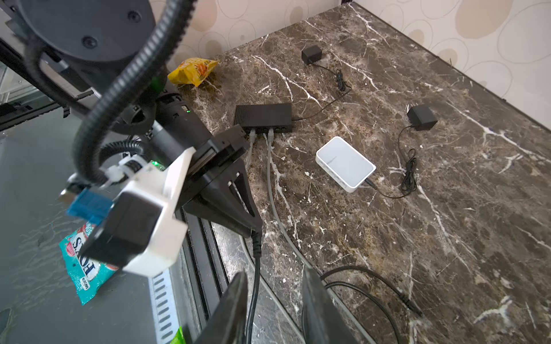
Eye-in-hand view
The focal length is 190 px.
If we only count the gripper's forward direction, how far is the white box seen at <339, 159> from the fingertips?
11.7 inches or so.
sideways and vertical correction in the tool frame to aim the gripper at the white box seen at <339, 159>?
You'd move 5.3 inches right and 2.8 inches down.
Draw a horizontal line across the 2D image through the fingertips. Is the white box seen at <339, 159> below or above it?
The white box seen at <339, 159> appears above the fingertips in the 2D image.
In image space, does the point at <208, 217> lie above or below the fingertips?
The point at <208, 217> appears above the fingertips in the picture.
